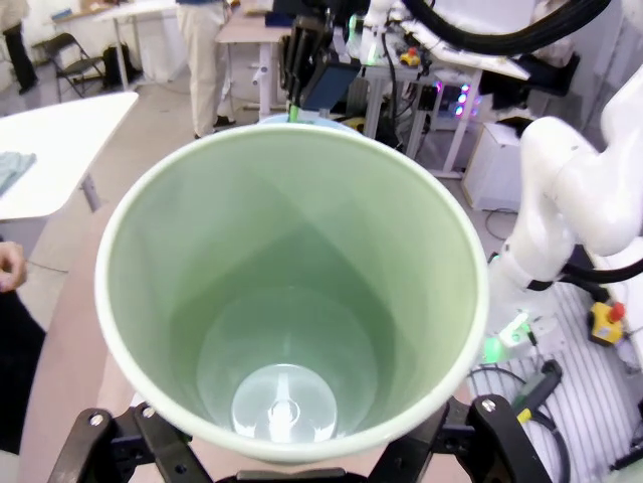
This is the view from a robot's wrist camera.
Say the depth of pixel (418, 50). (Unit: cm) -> 173.1
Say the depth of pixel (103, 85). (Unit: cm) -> 297.1
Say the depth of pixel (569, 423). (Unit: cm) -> 51.9
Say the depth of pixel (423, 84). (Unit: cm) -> 171.6
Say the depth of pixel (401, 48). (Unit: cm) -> 172.7
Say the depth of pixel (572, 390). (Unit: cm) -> 56.4
